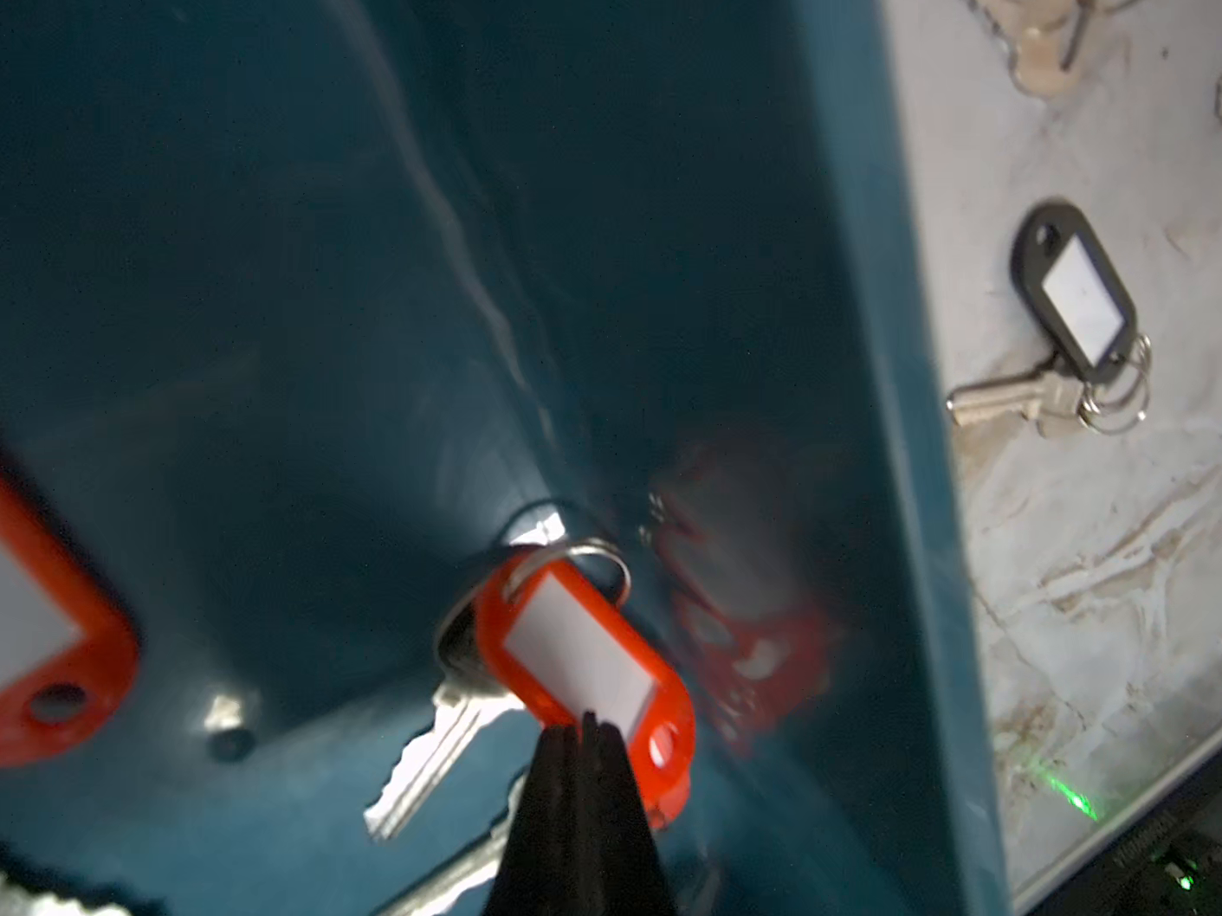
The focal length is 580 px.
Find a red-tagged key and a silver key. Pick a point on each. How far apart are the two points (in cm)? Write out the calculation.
Red-tagged key: at (560, 647), depth: about 9.8 cm
Silver key: at (474, 867), depth: about 11.7 cm
Difference across the image: about 5.2 cm
Depth difference = 11.7 - 9.8 = 1.9 cm
Total distance = sqrt(difference across the image^2 + depth difference^2) = sqrt(5.2^2 + 1.9^2) = 5.5 cm
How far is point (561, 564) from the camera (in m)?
0.100
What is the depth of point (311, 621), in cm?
9.2
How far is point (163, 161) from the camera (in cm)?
7.1
